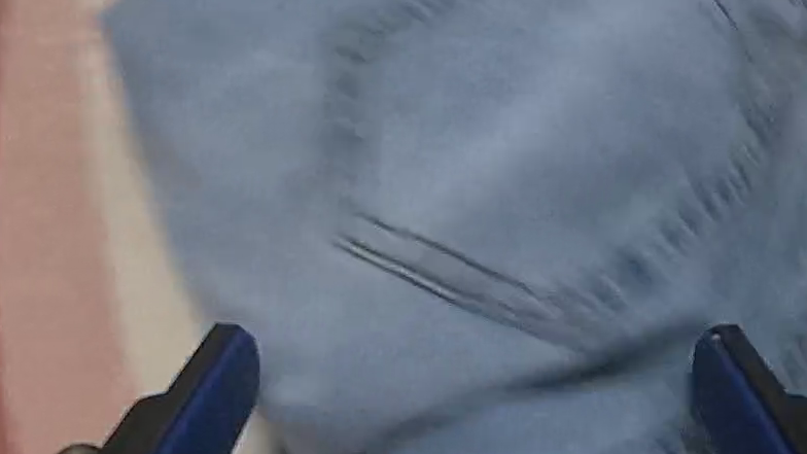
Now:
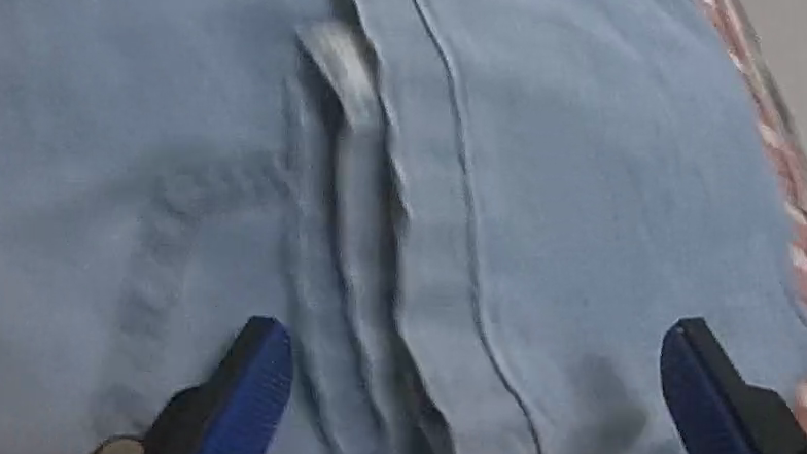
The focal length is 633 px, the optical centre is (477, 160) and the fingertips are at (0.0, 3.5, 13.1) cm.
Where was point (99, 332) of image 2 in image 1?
[312, 154]
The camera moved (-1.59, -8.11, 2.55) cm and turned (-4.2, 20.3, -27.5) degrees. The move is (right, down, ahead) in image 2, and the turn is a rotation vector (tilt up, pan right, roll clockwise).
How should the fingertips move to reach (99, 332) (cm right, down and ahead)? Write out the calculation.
In image 1: (312, 154)
Lens distortion: too large to triangulate
Estimated depth ~ 12.1 cm
Right of the camera ~ -8.6 cm
Down from the camera ~ 3.9 cm
From the fingertips = (right, down, depth) - fingertips = (-8.6, 3.9, 12.1) - (0.0, 3.5, 13.1) = (-8.6, 0.4, -1.0) cm
Would the fingertips close on that exact spot? no
